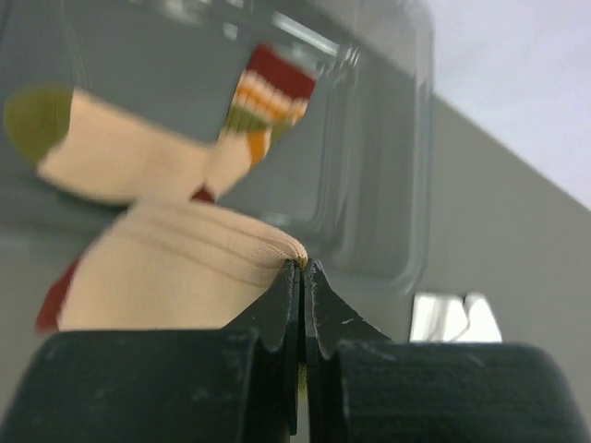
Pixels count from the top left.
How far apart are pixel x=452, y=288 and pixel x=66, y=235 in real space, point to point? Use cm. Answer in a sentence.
My estimate is 41.1 centimeters.
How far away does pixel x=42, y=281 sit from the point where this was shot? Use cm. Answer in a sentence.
It's about 26.6 centimeters away.
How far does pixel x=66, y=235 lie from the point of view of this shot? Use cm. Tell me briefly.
Depth: 27.7 centimeters.
